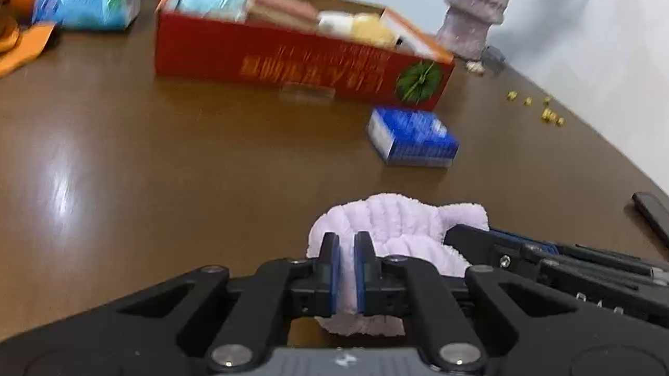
Input: Along whichever side is longest, how long is the blue tissue pack seen at 406,137?
Output: ~0.085m
Input: Give me the depth of the blue tissue pack seen at 406,137.
Output: ~0.340m
Input: Which of the red cardboard box and the lilac fluffy towel is at the greater distance from the camera?
Output: the red cardboard box
